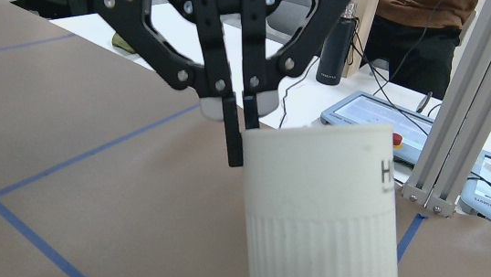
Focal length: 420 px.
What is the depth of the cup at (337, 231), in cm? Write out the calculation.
Physical size ~ 7.0 cm
Edge pixels: (246, 236), (395, 229)
Size in the image = sqrt((395 - 246)**2 + (236 - 229)**2) = 149 px
Depth = focal length * physical size / size in the image = 420 * 7.0 / 149 = 19.7 cm
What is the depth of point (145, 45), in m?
0.199
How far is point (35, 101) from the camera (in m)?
0.678
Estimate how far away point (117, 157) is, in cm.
58.0
